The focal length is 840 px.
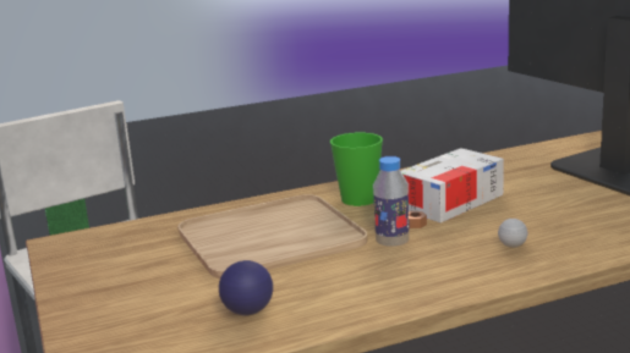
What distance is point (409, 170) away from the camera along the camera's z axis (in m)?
1.377

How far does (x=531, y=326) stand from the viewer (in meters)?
2.809

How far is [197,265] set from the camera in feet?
4.060

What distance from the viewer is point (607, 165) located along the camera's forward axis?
1482 mm

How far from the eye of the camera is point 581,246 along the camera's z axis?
3.986ft

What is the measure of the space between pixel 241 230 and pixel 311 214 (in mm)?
122

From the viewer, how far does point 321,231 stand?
4.332 ft

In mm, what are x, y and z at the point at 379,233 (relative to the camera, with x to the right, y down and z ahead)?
(98, 87, 1261)

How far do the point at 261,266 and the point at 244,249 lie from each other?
0.670ft

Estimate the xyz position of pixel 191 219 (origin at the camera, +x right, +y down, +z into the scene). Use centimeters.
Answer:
(-20.2, 7.0, 138.1)

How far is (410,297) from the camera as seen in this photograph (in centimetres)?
110.1

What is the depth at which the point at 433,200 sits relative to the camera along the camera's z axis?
1327mm

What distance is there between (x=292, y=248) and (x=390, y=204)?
0.534 ft

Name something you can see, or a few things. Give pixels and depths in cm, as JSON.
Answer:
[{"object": "box", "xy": [454, 183], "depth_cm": 133.0}, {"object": "ball", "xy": [246, 287], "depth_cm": 104.6}, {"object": "tray", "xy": [270, 233], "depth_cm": 132.4}]
